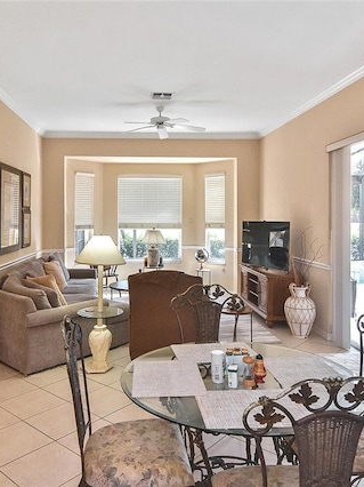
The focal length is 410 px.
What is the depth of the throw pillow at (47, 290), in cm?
420.3
